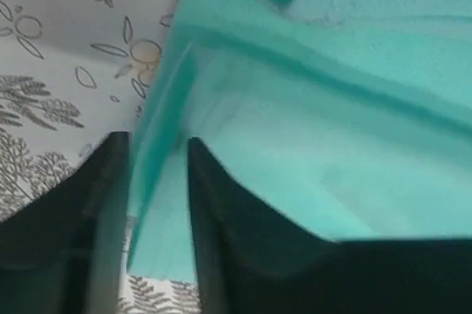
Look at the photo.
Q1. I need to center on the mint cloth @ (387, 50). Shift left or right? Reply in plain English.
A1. In this image, the mint cloth @ (387, 50) sits on the gripper's right.

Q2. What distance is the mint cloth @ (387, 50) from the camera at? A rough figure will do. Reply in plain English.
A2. The camera sees the mint cloth @ (387, 50) at a depth of 16 cm.

